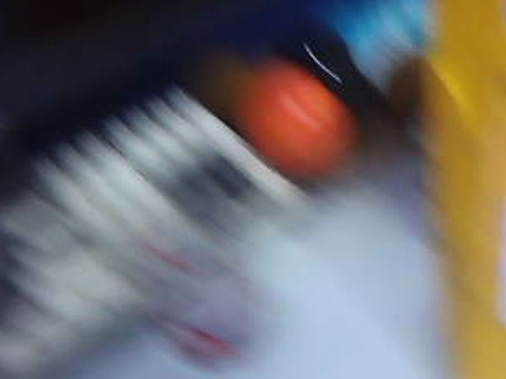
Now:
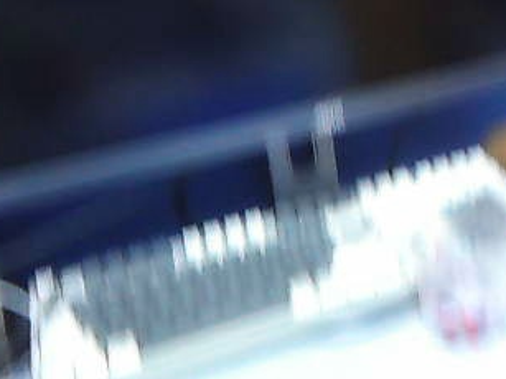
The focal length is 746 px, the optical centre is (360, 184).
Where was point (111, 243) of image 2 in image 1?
out of view
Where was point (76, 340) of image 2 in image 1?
out of view
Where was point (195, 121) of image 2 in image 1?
out of view
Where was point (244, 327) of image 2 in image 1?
out of view
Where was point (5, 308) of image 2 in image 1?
out of view
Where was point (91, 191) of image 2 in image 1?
out of view
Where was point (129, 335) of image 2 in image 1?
out of view
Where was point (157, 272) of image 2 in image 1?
out of view
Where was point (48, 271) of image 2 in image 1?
out of view
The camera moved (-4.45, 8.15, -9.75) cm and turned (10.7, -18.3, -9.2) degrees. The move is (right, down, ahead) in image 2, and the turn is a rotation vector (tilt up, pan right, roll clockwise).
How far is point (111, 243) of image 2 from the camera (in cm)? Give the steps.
Match in image 1: out of view, so can't triangulate
Depth ~ 70.8 cm
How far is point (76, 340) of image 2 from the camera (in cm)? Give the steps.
Match in image 1: out of view, so can't triangulate
Depth ~ 57.9 cm
